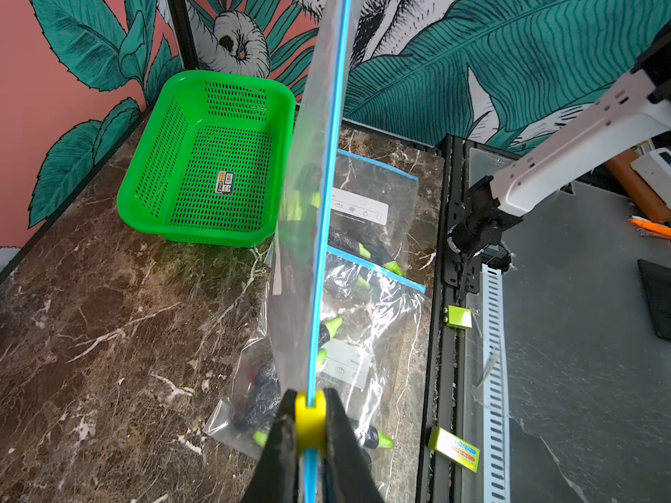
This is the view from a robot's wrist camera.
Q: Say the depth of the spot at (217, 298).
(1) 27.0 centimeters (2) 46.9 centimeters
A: 2
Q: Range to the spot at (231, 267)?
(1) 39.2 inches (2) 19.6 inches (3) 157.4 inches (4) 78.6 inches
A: 2
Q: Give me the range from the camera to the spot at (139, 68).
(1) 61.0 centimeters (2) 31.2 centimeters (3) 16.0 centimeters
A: 1
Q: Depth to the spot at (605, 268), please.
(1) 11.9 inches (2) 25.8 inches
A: 2
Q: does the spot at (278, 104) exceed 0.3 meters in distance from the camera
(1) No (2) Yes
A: 2
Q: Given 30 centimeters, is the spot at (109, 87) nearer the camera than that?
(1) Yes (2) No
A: 2
